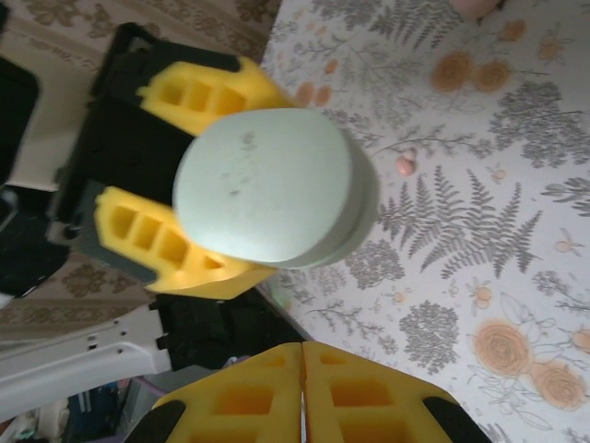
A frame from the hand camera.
Operator: Which is closest to the camera between the case seen at 263,185 and the spot at 571,156?
Robot: case seen at 263,185
Operator: I'd like to know the distance between the case seen at 263,185 and the spot at 159,275. (Unit: cm) Round it.
Robot: 5
Operator: How far is it from the spot at 571,156 over to the spot at 343,126, in cm? Round it.
Robot: 24
Operator: Which of these is closer to the viewer: the spot at 343,126 or the spot at 390,305?
Robot: spot at 390,305
Operator: For this image, determine the depth of the spot at 518,225. (Unit: cm) Round it.
Robot: 28
Operator: Which lies at the greater depth: the spot at 533,414 or the spot at 186,300?
Robot: spot at 186,300
